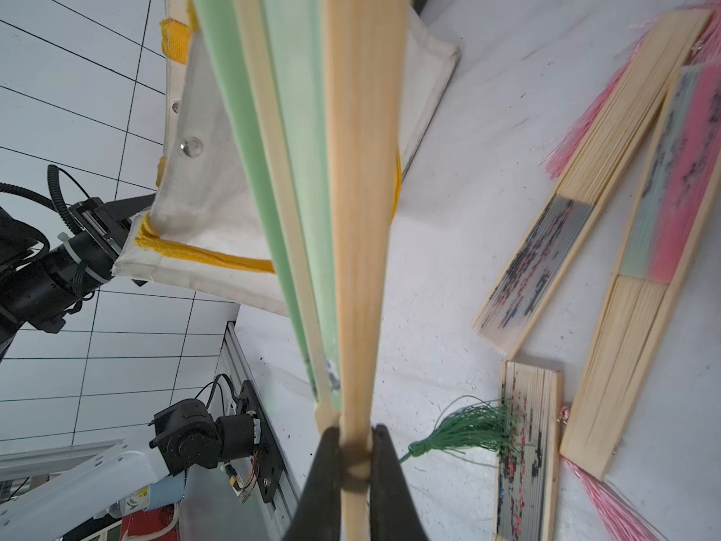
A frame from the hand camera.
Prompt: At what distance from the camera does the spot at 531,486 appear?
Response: 7.5 in

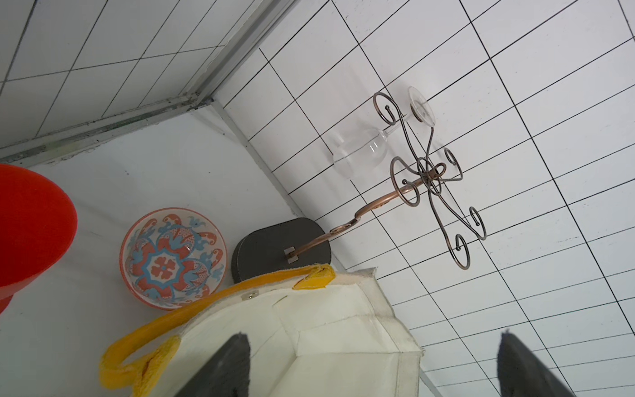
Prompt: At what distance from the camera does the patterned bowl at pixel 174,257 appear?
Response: 18.0 in

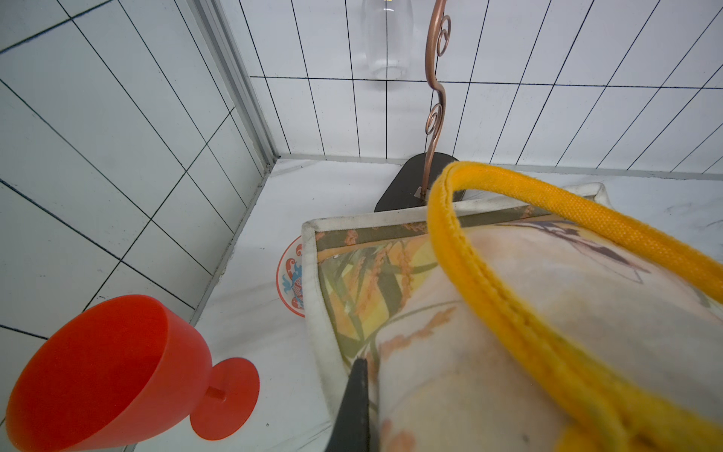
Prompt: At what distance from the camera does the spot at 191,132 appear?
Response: 14.1 in

